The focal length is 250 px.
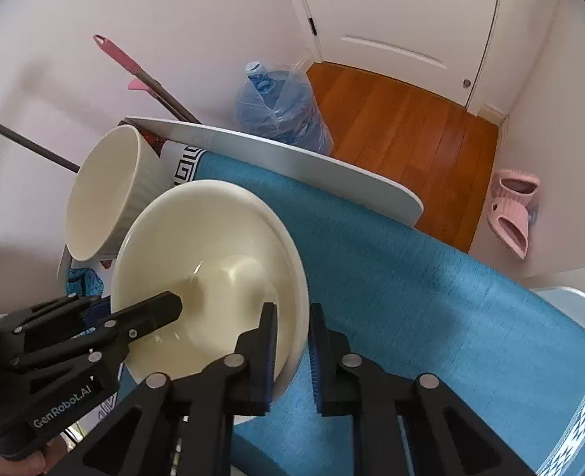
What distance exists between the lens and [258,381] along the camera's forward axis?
2.72 inches

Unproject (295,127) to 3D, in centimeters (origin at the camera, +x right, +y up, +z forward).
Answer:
(1.0, 32.8, 70.5)

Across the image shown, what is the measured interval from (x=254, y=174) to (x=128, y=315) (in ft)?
0.382

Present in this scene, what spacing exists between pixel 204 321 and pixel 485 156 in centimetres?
110.2

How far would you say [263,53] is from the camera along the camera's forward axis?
778 millimetres

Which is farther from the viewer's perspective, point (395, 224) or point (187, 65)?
point (187, 65)

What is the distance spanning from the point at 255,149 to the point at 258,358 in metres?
0.112

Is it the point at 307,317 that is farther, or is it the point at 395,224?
the point at 395,224

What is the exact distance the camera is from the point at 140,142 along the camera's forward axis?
0.465 feet

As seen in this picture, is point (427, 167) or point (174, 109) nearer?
point (174, 109)

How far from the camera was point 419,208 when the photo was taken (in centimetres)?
10.9

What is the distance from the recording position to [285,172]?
0.489 ft

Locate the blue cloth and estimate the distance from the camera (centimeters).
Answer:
(434,279), 12.2 centimeters

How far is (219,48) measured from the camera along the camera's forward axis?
61.8cm

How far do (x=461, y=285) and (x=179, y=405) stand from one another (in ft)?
0.470

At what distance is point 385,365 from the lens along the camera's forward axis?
0.399ft

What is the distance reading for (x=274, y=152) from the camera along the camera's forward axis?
13.3 centimetres

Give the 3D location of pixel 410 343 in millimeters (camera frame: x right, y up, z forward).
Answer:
(66, -58, 120)
